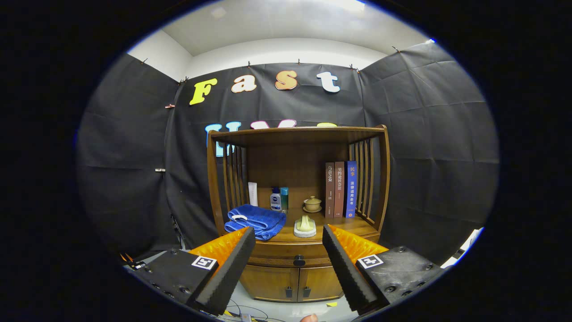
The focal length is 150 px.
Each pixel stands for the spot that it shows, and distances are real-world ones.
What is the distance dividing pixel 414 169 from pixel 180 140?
1.858 meters

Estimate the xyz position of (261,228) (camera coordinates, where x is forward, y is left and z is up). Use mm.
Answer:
(427, 90, -228)

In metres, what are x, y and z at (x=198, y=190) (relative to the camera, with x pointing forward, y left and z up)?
(1.073, 0.783, -0.235)

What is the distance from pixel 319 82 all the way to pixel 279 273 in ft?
4.899

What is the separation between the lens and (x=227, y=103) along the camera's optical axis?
41.56 inches

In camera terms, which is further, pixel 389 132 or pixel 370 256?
pixel 389 132

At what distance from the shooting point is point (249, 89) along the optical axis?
1.063 m

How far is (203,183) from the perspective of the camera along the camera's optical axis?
1.056 meters

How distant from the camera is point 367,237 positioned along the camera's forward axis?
14.63 inches

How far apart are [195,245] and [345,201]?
151.6cm

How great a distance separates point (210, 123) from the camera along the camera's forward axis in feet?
3.449

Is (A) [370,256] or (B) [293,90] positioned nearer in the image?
(A) [370,256]

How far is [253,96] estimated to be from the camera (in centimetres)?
106.3

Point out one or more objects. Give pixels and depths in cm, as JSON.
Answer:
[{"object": "dark round knob", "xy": [299, 261], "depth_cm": 35.2}, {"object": "folded blue towel", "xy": [255, 221], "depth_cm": 45.0}, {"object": "countertop", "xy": [351, 226], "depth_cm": 46.4}, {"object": "small pale ornament", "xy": [305, 226], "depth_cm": 44.4}, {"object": "lidded cup", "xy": [312, 204], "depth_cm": 64.0}, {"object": "wooden cabinet", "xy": [297, 188], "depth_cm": 74.1}]

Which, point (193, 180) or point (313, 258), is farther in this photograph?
point (193, 180)

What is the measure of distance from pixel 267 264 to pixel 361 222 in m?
0.385

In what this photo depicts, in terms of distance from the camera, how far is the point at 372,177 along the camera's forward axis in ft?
1.545

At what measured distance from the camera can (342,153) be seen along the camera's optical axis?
0.722m
